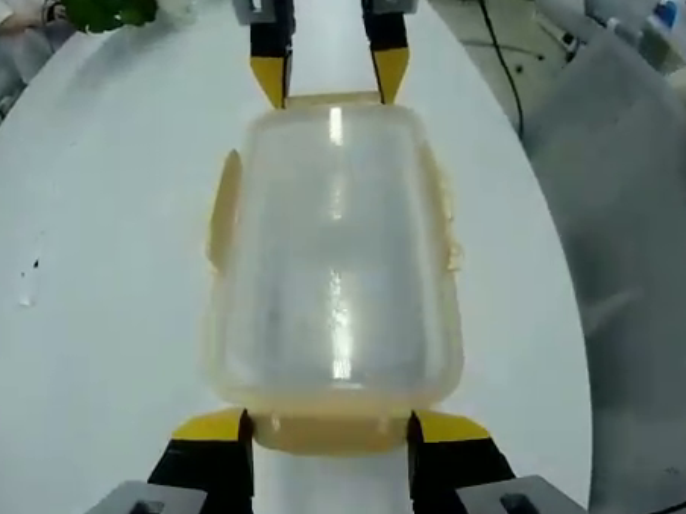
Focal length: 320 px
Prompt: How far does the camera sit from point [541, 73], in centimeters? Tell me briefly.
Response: The distance between the lens and point [541, 73] is 154.3 centimeters.

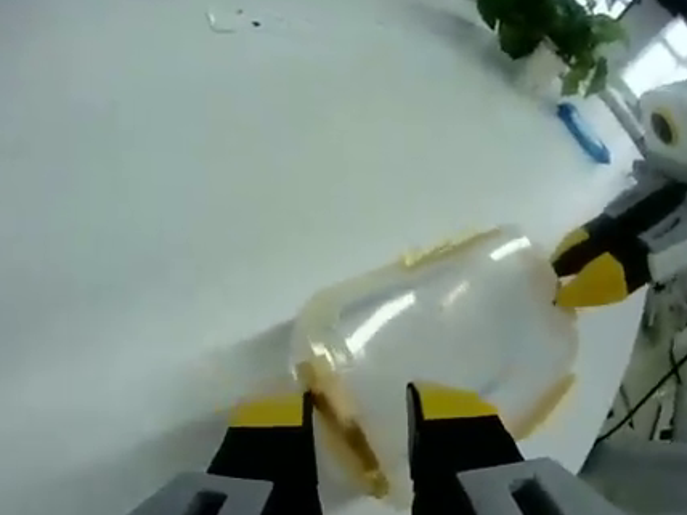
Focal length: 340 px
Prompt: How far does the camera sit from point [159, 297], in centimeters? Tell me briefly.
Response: The distance between the lens and point [159, 297] is 17.3 centimeters.

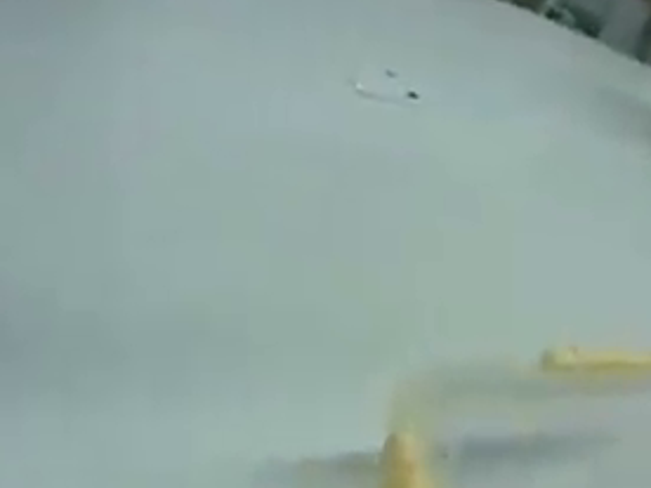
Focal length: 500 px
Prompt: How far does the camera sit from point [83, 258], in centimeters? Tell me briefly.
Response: The distance between the lens and point [83, 258] is 22.9 centimeters.

